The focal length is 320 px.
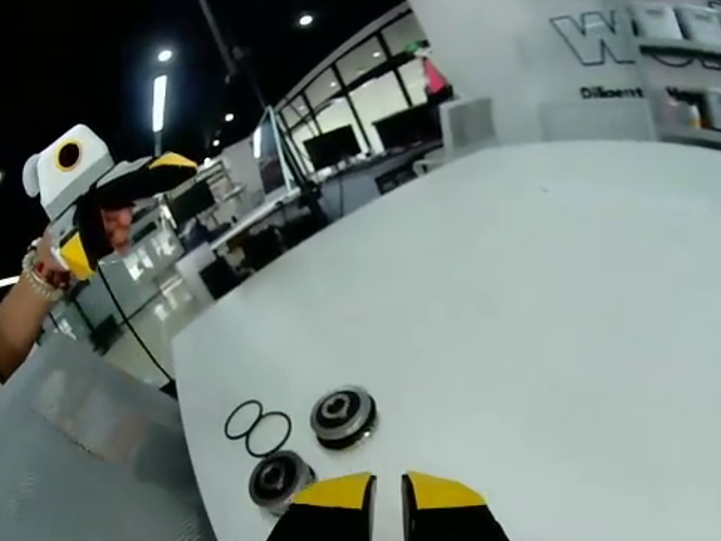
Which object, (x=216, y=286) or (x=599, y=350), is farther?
(x=216, y=286)

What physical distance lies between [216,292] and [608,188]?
3.96 m

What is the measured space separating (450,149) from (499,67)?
3.469 feet

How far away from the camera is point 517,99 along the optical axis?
1.90m

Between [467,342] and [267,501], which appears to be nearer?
[267,501]

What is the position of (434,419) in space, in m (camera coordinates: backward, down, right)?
(-0.167, 0.087, 0.043)

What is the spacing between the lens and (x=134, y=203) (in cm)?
23.0

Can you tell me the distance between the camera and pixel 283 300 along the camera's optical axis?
449 millimetres

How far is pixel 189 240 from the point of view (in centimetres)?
357.5

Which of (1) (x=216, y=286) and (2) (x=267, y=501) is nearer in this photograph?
(2) (x=267, y=501)

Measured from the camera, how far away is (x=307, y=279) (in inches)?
19.08

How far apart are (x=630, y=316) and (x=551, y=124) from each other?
113.1 cm

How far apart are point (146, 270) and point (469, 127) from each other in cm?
508.8

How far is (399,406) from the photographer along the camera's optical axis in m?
0.19

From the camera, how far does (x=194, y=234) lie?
3560mm

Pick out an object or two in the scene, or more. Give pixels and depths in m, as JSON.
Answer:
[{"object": "wheels", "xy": [277, 480], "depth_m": 0.145}]

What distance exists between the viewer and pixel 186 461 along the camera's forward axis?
24.8cm

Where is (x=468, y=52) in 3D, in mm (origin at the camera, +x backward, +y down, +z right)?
(-1869, -1689, 746)
